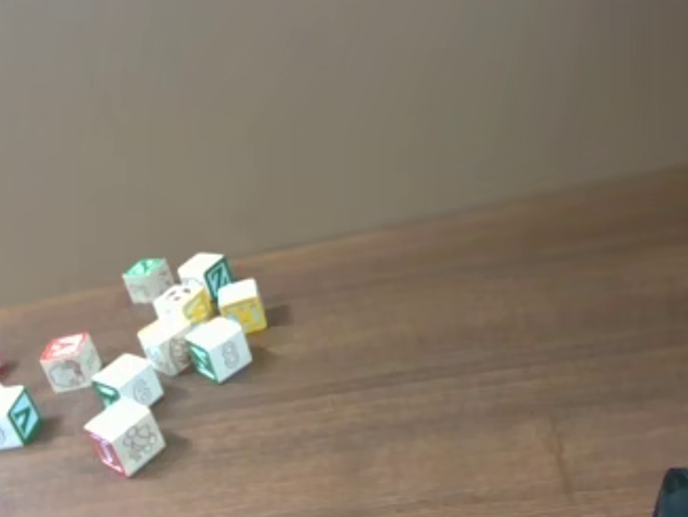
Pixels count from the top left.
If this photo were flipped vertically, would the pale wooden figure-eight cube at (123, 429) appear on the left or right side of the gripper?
left
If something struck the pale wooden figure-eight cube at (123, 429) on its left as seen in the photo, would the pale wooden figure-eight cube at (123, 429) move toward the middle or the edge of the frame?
the middle
